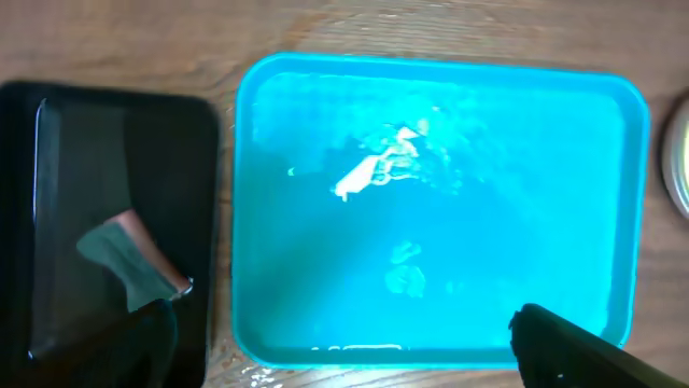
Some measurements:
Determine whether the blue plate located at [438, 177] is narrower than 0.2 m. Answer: no
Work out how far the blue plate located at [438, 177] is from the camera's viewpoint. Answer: 35.7 cm, roughly.
